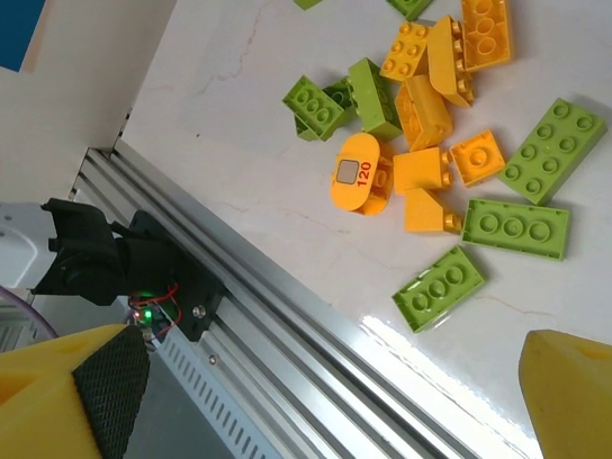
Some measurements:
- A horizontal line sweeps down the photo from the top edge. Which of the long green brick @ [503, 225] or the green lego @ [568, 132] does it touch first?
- the green lego
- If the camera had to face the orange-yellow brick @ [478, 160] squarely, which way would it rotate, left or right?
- right
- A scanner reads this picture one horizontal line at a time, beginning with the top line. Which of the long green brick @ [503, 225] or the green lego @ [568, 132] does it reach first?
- the green lego
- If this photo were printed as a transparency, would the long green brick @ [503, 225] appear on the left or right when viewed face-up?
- right
